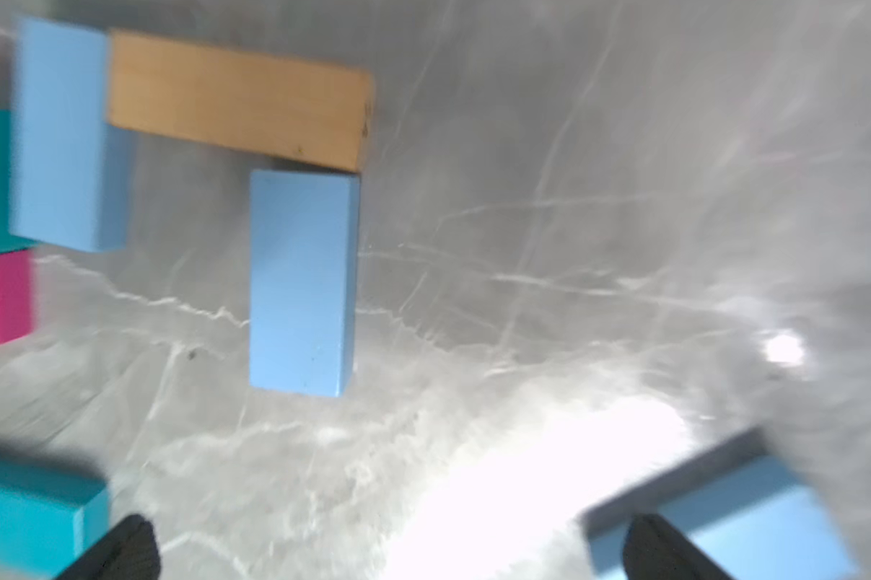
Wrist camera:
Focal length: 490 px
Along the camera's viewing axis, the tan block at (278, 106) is 132 millimetres out.
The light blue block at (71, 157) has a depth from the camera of 143 millimetres.
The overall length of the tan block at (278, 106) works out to 75 millimetres.
